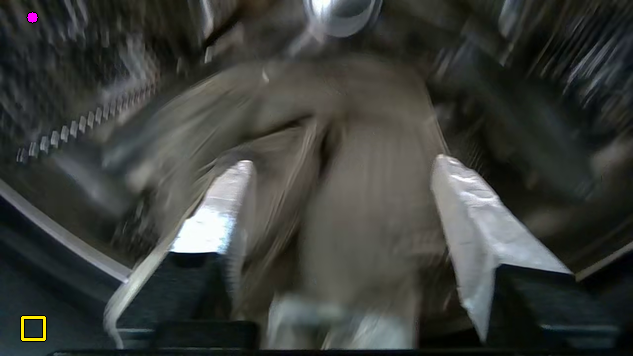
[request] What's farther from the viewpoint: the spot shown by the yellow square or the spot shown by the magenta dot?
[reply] spot shown by the magenta dot
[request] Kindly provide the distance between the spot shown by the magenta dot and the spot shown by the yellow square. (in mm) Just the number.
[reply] 240
